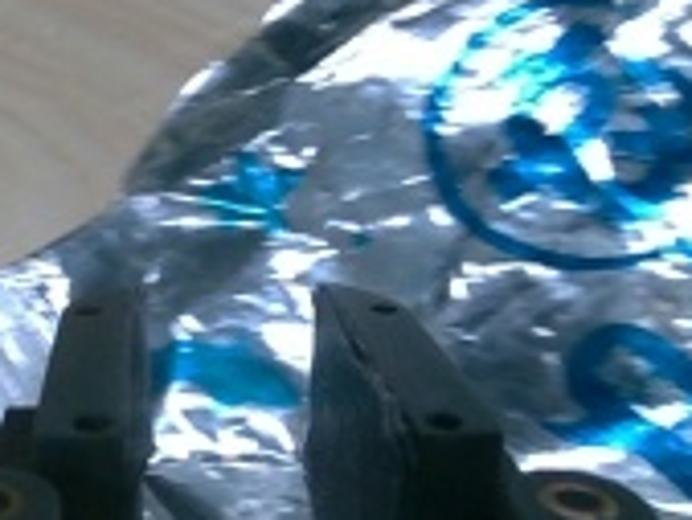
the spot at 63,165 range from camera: 5.4 inches
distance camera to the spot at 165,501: 3.5 inches
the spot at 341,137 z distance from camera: 5.0 inches
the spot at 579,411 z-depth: 3.9 inches
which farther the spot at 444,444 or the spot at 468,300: The spot at 468,300
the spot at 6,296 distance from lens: 4.6 inches
